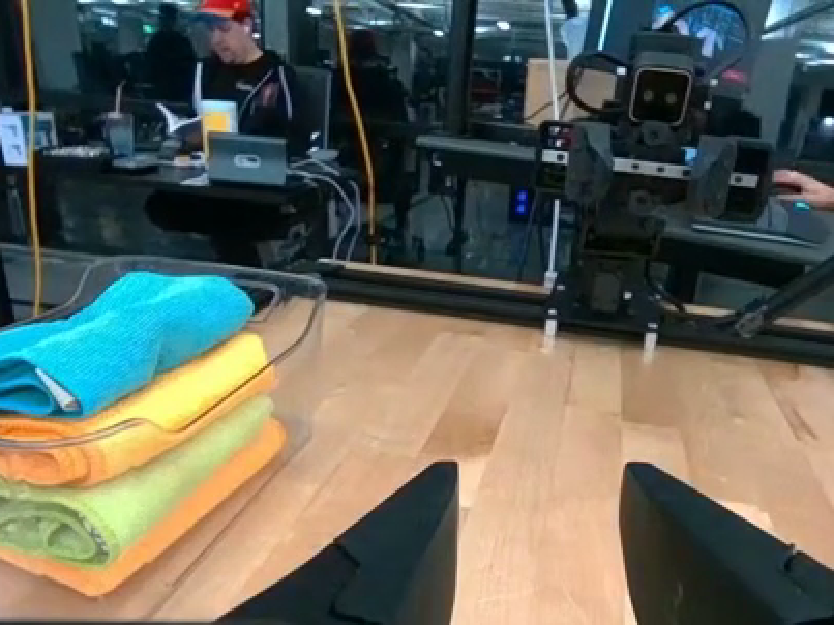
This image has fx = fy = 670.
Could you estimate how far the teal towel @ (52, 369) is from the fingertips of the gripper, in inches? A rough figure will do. My estimate: 10 inches.
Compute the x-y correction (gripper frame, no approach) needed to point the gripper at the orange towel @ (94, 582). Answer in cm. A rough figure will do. You'd move 19 centimeters to the left and 14 centimeters down.
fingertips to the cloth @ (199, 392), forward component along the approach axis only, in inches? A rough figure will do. Around 9 inches forward.
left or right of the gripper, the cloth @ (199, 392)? Going by the photo, left.
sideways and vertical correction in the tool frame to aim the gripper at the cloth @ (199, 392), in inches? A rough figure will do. The sideways and vertical offset from the gripper's axis to the cloth @ (199, 392) is 6 inches to the left and 3 inches down.
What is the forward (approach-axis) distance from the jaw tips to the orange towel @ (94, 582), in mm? That'd be 160 millimeters.
